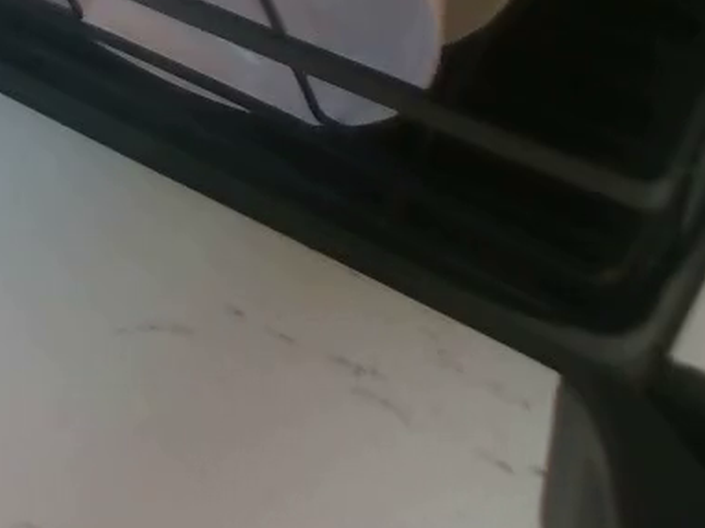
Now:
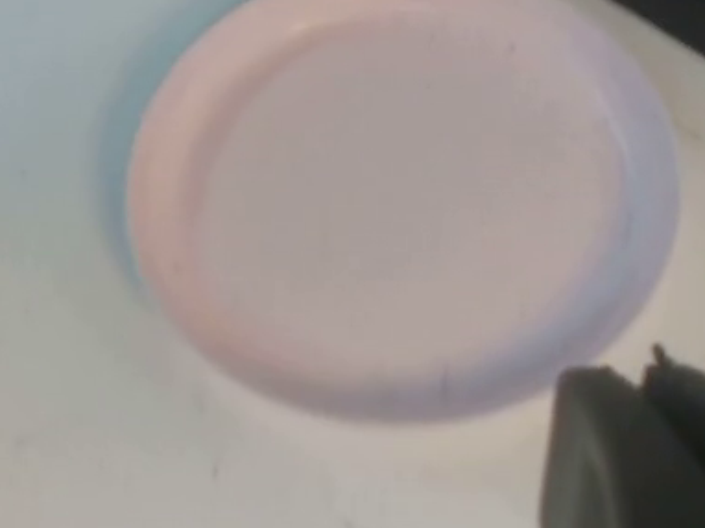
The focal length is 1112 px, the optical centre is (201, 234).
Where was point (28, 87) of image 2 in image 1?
out of view
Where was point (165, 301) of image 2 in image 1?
out of view
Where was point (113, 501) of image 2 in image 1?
out of view
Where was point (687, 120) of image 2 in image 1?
[283, 338]
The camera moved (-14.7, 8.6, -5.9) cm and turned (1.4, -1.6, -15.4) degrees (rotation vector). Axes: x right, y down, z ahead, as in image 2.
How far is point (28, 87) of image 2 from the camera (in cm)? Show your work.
Match in image 1: out of view, so can't triangulate
Depth by eye ≈ 45.4 cm
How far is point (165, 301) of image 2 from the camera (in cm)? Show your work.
Match in image 1: out of view, so can't triangulate
Depth by eye ≈ 38.2 cm
